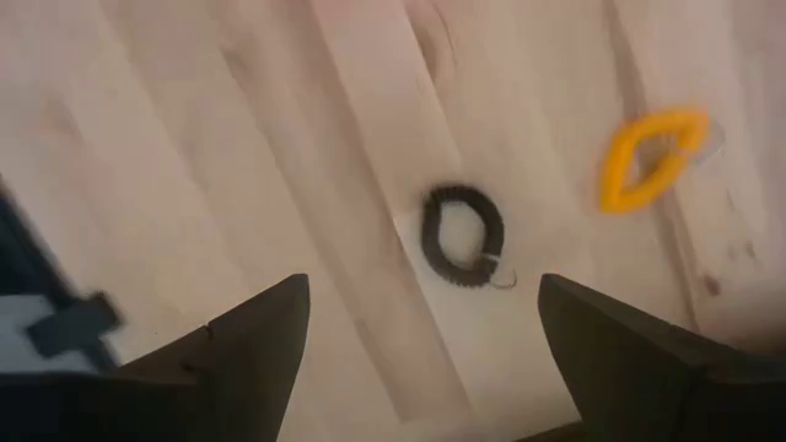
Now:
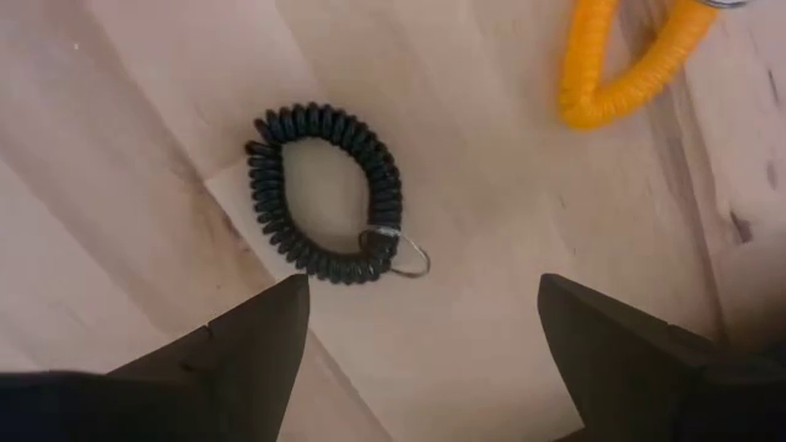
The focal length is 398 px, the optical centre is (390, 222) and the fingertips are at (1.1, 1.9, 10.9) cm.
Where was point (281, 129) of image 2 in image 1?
[442, 195]
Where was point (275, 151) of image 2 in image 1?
[437, 206]
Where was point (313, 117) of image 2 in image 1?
[460, 191]
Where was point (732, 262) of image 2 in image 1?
[707, 307]
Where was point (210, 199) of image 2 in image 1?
[393, 231]
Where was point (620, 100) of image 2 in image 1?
[635, 200]
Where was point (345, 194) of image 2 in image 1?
[470, 236]
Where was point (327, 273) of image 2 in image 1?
[452, 277]
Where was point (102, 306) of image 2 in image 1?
[314, 285]
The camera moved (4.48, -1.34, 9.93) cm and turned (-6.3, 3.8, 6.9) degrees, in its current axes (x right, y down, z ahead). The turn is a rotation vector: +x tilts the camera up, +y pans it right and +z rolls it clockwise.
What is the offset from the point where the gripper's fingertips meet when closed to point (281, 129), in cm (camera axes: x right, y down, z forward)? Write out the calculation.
Match in image 1: (442, 195)
Lens distortion: small
With the camera's turn undone = (442, 195) rotated by (6.3, -3.8, -6.9) degrees = (410, 146)
Shift in x = 410 - 281 = 129 px
Pixels from centre = 410 - 390 = 20 px
Depth = (focal length * move right - pixels from centre * move ahead) / shift = (398 * 4.48 - 20 * 9.93) / 129 = (1783.04 - 198.6) / 129 = 1584.44 / 129 = 12.3 cm
Right of the camera = (x - centre x) * depth / focal length = (281 - 390) * 12.3 / 398 = -3.4 cm
Down from the camera = (y - centre y) * depth / focal length = (129 - 222) * 12.3 / 398 = -2.9 cm
From the fingertips = (right, down, depth) - fingertips = (-3.4, -2.9, 12.3) - (1.1, 1.9, 10.9) = (-4.5, -4.8, 1.4) cm
Would closing now pinch that exact spot? no
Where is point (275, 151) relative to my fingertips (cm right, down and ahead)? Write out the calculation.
Match in image 1: (437, 206)
Lens distortion: small
With the camera's turn undone = (437, 206) rotated by (6.3, -3.8, -6.9) degrees = (406, 158)
Shift in x = 406 - 275 = 131 px
Pixels from centre = 406 - 390 = 16 px
Depth = (focal length * move right - pixels from centre * move ahead) / shift = (398 * 4.48 - 16 * 9.93) / 131 = (1783.04 - 158.88) / 131 = 1624.16 / 131 = 12.4 cm
Right of the camera = (x - centre x) * depth / focal length = (275 - 390) * 12.4 / 398 = -3.6 cm
Down from the camera = (y - centre y) * depth / focal length = (151 - 222) * 12.4 / 398 = -2.2 cm
From the fingertips = (right, down, depth) - fingertips = (-3.6, -2.2, 12.4) - (1.1, 1.9, 10.9) = (-4.7, -4.1, 1.5) cm
Would closing now pinch that exact spot? no
